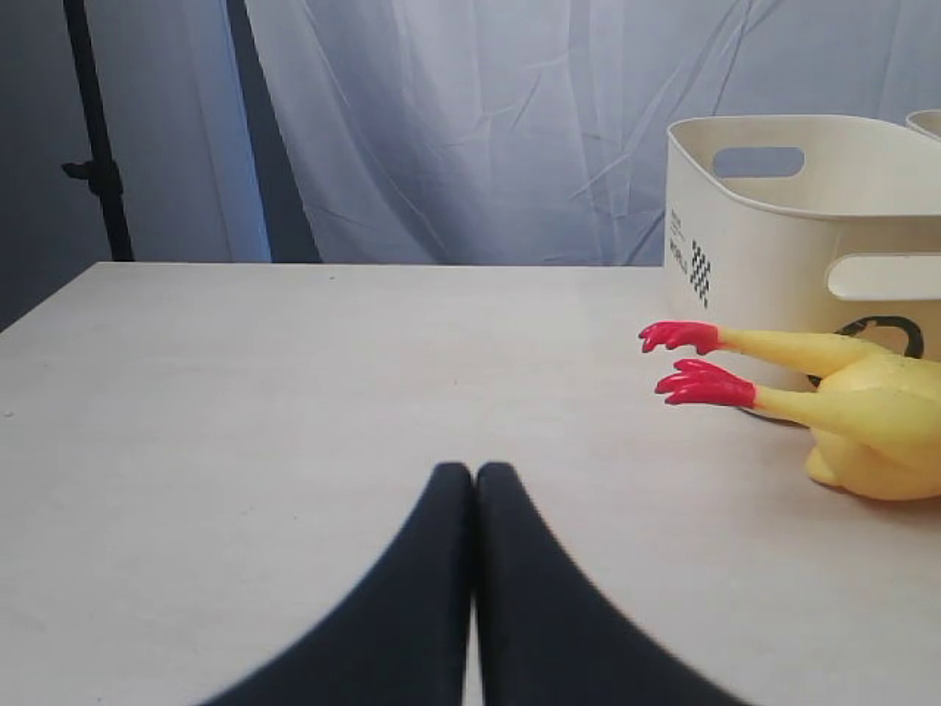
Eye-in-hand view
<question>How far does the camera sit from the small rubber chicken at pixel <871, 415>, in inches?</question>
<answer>13.8 inches.</answer>
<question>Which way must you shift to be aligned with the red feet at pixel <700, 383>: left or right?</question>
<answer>Right.</answer>
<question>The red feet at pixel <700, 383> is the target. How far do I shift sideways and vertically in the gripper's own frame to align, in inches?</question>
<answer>4.4 inches right and 3.2 inches down.</answer>
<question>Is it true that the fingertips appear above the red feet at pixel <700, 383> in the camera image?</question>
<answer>No.</answer>
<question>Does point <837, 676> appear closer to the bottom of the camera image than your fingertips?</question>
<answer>Yes.</answer>
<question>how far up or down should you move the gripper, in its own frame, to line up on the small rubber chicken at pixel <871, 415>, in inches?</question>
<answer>3.7 inches down.</answer>
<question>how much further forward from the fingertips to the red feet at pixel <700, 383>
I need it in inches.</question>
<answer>8.6 inches.</answer>
